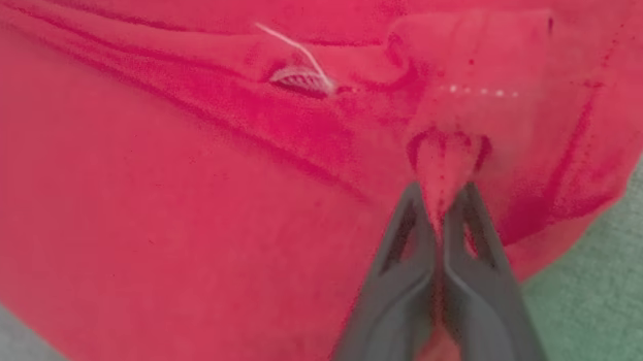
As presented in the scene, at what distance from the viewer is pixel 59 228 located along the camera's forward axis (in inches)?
7.14

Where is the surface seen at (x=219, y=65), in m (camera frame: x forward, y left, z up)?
(0.169, 0.032, 0.037)

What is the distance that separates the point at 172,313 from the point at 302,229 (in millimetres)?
44

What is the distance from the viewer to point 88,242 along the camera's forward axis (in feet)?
0.58

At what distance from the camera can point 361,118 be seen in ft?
0.48

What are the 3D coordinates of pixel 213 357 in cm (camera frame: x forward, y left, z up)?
(15.5, 2.8, -4.7)

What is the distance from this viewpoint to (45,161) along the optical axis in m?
0.19

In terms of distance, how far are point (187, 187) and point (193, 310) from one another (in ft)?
0.12

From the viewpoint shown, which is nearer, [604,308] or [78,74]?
[604,308]

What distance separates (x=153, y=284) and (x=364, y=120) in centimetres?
7.8

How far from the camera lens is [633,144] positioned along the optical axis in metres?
0.12

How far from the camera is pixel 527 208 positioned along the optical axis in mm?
127

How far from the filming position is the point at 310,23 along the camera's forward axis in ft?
0.53

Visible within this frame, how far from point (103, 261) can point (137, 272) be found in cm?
1.3

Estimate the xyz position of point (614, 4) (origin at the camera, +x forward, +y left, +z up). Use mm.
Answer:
(126, -82, 49)

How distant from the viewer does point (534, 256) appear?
127mm

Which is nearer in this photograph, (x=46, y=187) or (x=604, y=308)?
(x=604, y=308)

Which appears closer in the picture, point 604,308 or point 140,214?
point 604,308

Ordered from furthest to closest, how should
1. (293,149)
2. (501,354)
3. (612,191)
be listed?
(293,149) > (612,191) > (501,354)

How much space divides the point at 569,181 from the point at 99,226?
14.1 cm

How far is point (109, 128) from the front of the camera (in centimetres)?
18.1

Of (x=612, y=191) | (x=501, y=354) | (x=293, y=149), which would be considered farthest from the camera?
(x=293, y=149)
